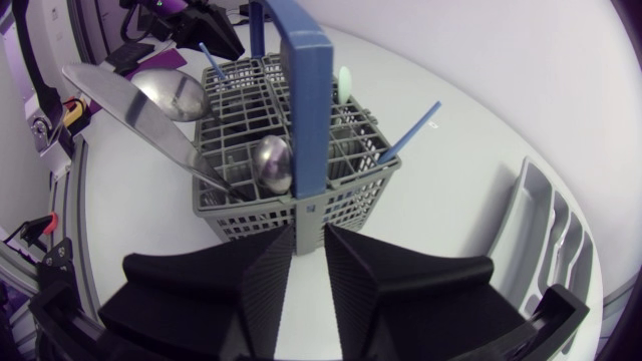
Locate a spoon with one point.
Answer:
(273, 164)

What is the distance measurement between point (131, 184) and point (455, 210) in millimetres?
486

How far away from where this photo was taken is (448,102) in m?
0.463

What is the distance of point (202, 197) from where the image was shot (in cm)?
14.2

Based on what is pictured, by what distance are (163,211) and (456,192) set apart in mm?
419

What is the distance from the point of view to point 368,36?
0.687 m

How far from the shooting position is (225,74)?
23.9cm

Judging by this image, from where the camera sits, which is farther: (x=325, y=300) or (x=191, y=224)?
(x=191, y=224)

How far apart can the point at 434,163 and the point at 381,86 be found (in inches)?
9.19

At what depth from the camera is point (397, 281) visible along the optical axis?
1.51 inches

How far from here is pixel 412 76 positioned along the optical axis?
0.531 m

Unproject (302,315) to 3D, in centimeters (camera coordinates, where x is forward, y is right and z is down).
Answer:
(19.0, -0.9, 14.3)

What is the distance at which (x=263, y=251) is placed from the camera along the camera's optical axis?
0.202 feet

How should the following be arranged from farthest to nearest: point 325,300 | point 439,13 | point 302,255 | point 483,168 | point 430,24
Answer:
point 430,24, point 439,13, point 483,168, point 302,255, point 325,300

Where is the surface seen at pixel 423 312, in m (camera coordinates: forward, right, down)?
(0.035, 0.022, 0.029)

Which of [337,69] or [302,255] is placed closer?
[302,255]

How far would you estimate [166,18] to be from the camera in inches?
6.71

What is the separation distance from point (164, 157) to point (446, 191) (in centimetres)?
44.0
